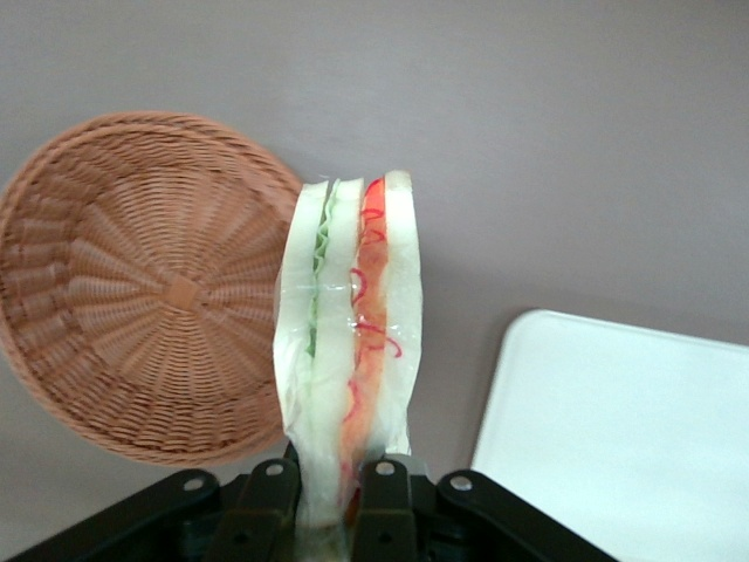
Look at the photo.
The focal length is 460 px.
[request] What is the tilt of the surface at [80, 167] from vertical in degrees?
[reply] 29°.
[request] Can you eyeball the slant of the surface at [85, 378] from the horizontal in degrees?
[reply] 54°.
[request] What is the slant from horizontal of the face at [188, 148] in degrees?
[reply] 62°.
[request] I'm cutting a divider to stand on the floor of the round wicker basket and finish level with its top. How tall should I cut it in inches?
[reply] 1.7 inches.
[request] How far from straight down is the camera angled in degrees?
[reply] 11°.
